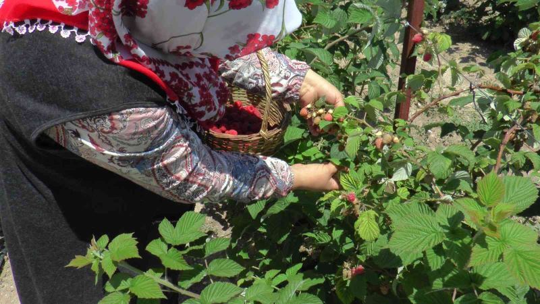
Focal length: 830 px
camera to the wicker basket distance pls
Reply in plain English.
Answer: The camera depth at the wicker basket is 1.67 m.
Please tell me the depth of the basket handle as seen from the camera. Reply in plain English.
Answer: The depth of the basket handle is 1.54 m.
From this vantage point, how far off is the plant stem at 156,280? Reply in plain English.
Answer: The z-distance from the camera to the plant stem at 156,280 is 1.29 m.
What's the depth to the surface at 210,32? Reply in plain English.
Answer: The camera sees the surface at 210,32 at a depth of 1.26 m.
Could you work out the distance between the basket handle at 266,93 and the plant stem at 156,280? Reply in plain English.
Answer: In the real scene, the basket handle at 266,93 and the plant stem at 156,280 are separated by 0.43 m, point to point.
